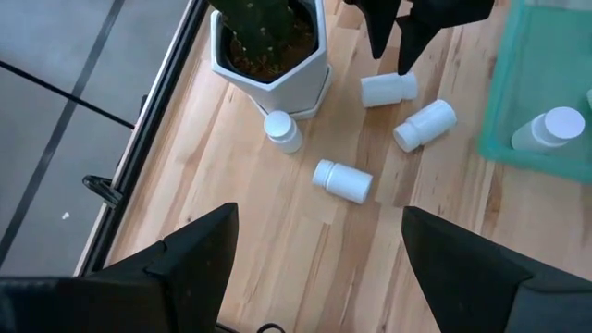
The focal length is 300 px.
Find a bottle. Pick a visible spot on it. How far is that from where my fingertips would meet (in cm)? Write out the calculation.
Where the fingertips would meet: pixel (325, 221), depth ≈ 11.0 cm
Bottle: pixel (344, 180), depth ≈ 37.7 cm
Ahead = object depth − fingertip depth = 37.7 − 11.0 = 26.7 cm
Right of the fingertips ≈ 4.8 cm
Down from the fingertips ≈ -0.4 cm
Total distance = √(ahead² + right² + down²) = √(26.7² + 4.8² + (-0.4)²) = 27.1 cm
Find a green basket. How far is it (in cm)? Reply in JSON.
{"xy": [541, 82], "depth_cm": 39.1}
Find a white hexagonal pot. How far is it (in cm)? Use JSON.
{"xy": [292, 95], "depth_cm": 36.1}
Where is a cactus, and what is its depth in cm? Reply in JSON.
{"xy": [257, 18], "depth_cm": 27.8}
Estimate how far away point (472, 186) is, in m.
0.381
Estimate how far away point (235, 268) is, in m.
0.417
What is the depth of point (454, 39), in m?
0.429
